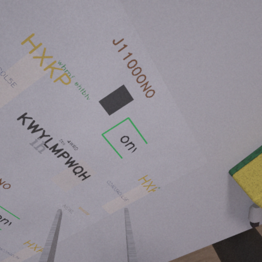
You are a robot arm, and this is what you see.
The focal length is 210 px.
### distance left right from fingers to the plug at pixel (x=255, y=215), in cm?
Estimate: 18.0 cm right.

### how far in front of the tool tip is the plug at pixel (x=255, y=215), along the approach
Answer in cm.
The plug at pixel (x=255, y=215): 7.0 cm.

